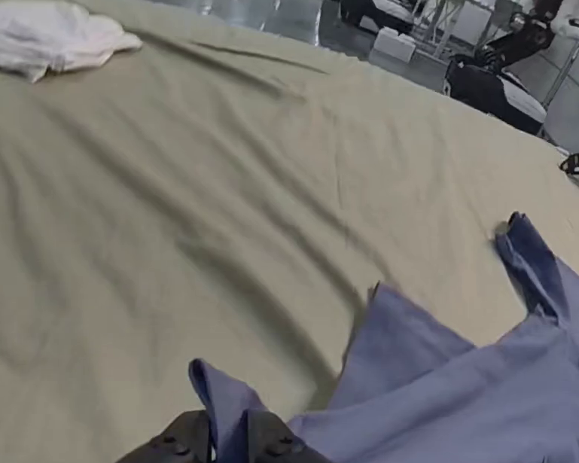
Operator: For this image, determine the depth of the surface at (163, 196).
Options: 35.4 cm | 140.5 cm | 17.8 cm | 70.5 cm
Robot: 35.4 cm
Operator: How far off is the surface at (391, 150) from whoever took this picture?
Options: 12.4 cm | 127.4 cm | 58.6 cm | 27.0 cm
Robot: 58.6 cm
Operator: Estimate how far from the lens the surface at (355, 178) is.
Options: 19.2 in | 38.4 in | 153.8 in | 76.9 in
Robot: 19.2 in
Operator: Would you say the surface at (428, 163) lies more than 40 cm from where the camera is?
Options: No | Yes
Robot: Yes
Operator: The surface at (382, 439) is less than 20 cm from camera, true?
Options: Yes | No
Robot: No
